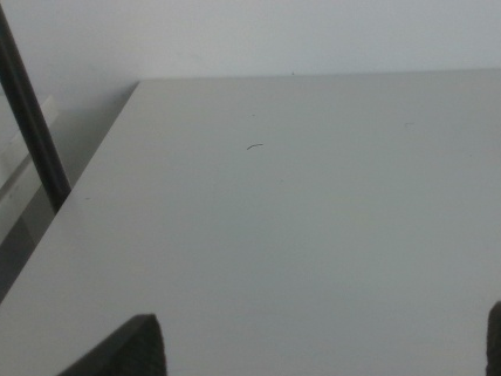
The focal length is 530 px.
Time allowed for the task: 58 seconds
How far apart sideways are the gripper tips and the dark pole at pixel x=20, y=100, and in what direction?
0.218 meters left
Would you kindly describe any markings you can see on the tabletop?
There is a short, thin, slightly curved dark line, along with a few tiny specks.
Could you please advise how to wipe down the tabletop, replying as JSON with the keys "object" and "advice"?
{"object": "tabletop", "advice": "Wipe it gently with a soft, slightly damp cloth, keeping the gripper clear of the surface."}
I need the approach-axis distance from the fingertips to the dark pole at pixel x=20, y=100.
0.298 meters
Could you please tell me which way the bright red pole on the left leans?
The pole on the left is actually dark, nearly black, rather than bright red, and its top leans to the left.
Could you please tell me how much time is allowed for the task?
The time allowed for the task is 58 seconds.
